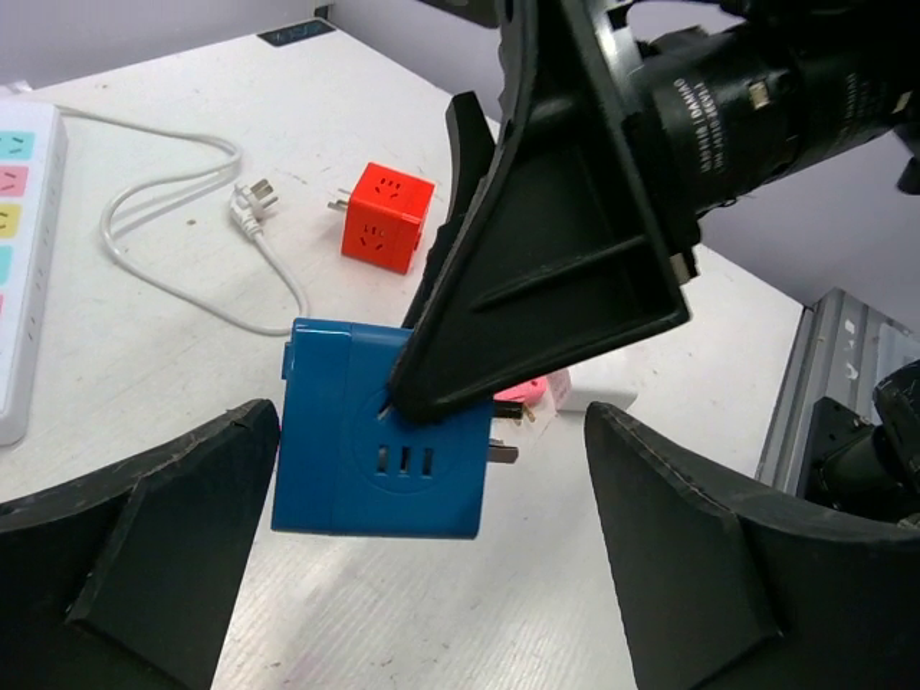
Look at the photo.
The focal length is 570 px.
I want to add a text label beside the orange-red cube adapter on its side facing the gripper. Should it go to the left or right of the orange-red cube adapter?
=> right
Suppose a person claims the orange-red cube adapter is closer to the lens than the blue square adapter plug. Is that person wrong or right?
=> wrong
Which of the blue square adapter plug or the orange-red cube adapter would a ball rolled straight from the camera at constant speed hit first, if aimed at each in turn?
=> the blue square adapter plug
